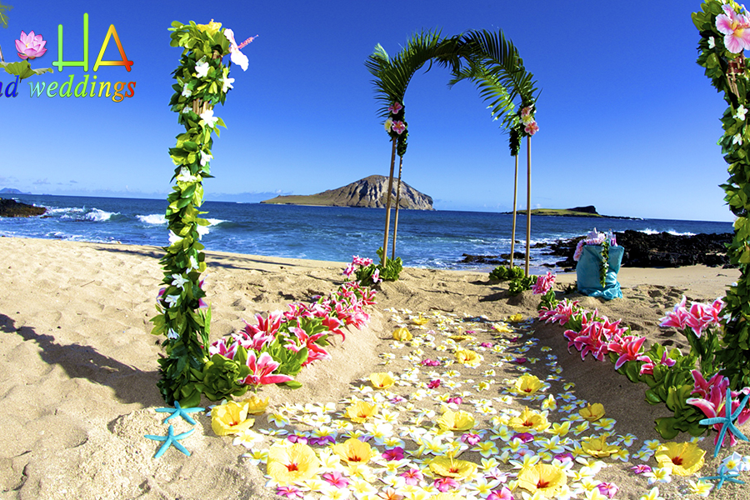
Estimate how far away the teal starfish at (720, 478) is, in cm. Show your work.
Endpoints: (698, 479), (739, 470)
Real size ≈ 22.1 cm
Apparent size = √((739 - 698)² + (479 - 470)²) = 42 px
Focal length ≈ 430 px
Depth = focal length × real size / apparent size = 430 × 22.1 / 42 = 226.3 cm
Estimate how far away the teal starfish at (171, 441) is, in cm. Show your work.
Endpoints: (144, 436), (193, 432)
Real size ≈ 26.8 cm
Apparent size = √((193 - 144)² + (436 - 432)²) = 49 px
Depth = focal length × real size / apparent size = 430 × 26.8 / 49 = 235.2 cm
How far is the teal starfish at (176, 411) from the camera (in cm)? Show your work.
Endpoints: (158, 408), (203, 411)
Real size ≈ 27.2 cm
Apparent size = √((203 - 158)² + (411 - 408)²) = 45 px
Depth = focal length × real size / apparent size = 430 × 27.2 / 45 = 259.9 cm
